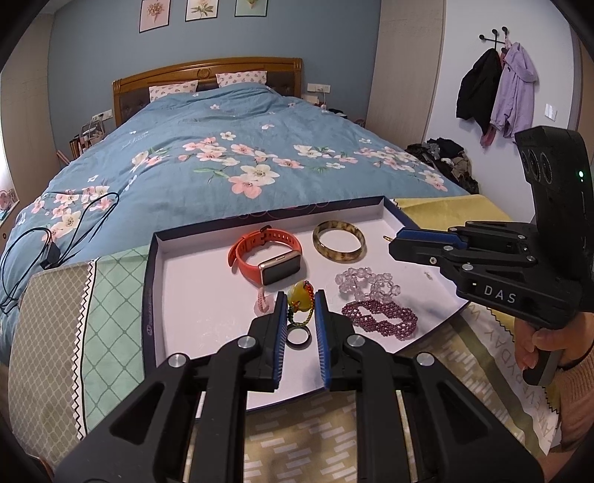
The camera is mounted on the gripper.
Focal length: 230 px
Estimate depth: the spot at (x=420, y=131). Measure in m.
1.69 m.
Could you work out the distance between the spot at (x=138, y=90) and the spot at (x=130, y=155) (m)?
1.44 m.
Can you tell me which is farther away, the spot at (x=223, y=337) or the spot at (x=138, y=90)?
The spot at (x=138, y=90).
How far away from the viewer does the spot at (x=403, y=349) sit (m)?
0.15 m.
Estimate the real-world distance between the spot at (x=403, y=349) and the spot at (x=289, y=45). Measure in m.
2.41 m.
